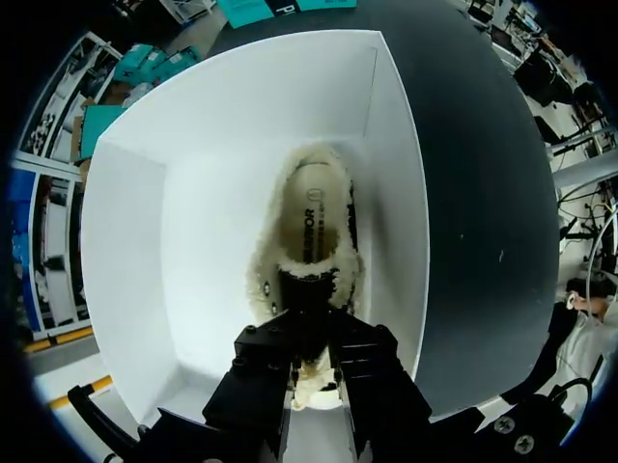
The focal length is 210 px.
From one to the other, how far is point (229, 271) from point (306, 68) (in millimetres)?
216

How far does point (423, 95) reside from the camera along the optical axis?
0.20 metres

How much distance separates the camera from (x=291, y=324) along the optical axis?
3.74 inches

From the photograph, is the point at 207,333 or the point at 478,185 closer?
the point at 478,185

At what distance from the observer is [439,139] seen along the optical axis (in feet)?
0.64

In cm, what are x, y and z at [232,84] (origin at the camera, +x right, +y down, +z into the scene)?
(-6.0, -11.2, 11.0)

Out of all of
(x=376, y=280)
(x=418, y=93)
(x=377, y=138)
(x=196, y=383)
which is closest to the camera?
(x=377, y=138)

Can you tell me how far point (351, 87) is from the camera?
0.12m

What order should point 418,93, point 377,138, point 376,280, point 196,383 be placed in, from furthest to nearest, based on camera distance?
point 196,383 → point 418,93 → point 376,280 → point 377,138

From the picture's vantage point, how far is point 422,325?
0.07 metres

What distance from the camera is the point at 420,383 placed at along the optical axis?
0.616 feet

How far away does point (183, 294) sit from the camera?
0.23 meters

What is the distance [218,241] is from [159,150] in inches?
5.78

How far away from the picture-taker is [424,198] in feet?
0.22

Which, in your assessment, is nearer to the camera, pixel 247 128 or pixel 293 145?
pixel 247 128

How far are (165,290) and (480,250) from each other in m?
0.43

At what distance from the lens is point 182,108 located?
12.3 cm

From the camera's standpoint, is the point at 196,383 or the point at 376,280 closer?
the point at 376,280

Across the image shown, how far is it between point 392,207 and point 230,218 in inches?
7.08

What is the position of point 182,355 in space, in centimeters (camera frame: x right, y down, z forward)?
(-20.8, 18.8, 23.2)

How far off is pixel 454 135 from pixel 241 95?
24.6cm

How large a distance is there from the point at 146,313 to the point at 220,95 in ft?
0.93

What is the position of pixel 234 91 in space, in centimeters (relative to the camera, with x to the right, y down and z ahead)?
(-6.2, -11.2, 11.9)
